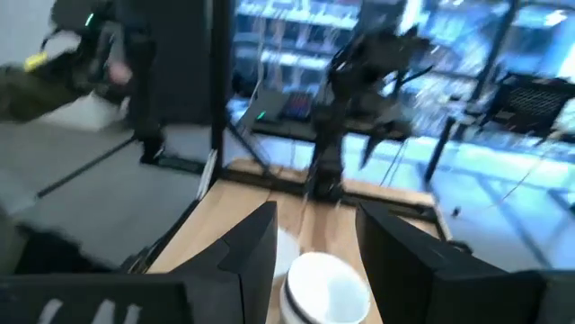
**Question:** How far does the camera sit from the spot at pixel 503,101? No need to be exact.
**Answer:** Approximately 2.2 m.

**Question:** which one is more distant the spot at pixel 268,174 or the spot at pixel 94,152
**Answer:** The spot at pixel 94,152 is farther.

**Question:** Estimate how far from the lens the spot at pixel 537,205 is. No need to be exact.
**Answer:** I'd say 3.0 m.

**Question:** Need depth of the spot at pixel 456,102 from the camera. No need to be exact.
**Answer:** Close to 2.8 m.

